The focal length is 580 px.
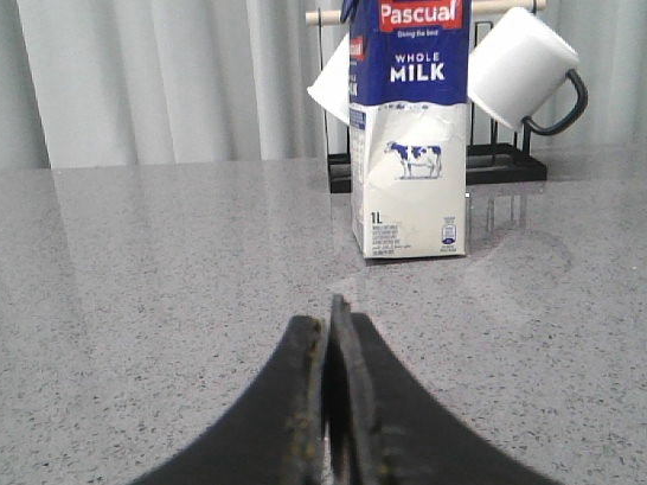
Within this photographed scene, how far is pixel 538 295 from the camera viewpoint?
14.32 inches

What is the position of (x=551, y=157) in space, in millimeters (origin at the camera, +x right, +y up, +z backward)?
(273, 102, -694)

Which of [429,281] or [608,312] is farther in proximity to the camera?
[429,281]

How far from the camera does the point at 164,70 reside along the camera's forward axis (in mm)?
750

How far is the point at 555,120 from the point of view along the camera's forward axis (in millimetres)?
791

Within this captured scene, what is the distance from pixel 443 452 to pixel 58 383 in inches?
11.14

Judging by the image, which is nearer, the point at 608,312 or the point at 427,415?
the point at 427,415

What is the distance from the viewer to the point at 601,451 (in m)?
0.23

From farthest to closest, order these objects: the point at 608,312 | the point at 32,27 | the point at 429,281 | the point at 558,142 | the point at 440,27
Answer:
the point at 558,142 > the point at 32,27 > the point at 429,281 > the point at 440,27 > the point at 608,312

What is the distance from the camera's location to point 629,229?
1.508 feet

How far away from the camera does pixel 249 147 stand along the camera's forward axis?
2.631 feet

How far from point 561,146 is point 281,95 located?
0.37 metres

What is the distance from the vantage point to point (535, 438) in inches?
9.65

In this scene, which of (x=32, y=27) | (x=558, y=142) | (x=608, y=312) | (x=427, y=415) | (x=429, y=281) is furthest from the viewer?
(x=558, y=142)

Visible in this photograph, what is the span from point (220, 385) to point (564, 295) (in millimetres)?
215

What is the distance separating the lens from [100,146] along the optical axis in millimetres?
788

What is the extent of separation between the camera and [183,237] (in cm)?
50.6

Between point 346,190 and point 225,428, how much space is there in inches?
21.15

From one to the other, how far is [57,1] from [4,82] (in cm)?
13.1

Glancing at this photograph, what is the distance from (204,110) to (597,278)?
553 mm

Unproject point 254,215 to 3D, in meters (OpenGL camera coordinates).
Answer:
(-0.066, 0.026, -0.552)

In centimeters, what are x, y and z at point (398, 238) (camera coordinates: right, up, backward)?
(5.4, 0.3, -41.4)
